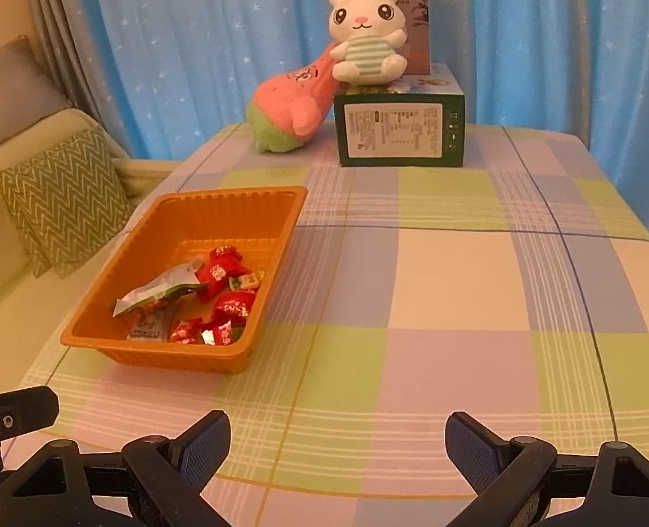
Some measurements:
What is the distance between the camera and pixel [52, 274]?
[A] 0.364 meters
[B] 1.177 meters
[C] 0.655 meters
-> B
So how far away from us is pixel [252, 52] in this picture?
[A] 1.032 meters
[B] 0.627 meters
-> A
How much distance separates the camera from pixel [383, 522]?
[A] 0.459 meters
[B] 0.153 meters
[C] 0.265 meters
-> C
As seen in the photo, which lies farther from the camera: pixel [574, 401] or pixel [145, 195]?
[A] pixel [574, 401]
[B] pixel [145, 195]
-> B
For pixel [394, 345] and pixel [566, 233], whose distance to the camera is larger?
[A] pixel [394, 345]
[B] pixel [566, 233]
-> B
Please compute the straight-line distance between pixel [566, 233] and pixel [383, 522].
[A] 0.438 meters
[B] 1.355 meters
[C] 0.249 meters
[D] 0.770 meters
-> A
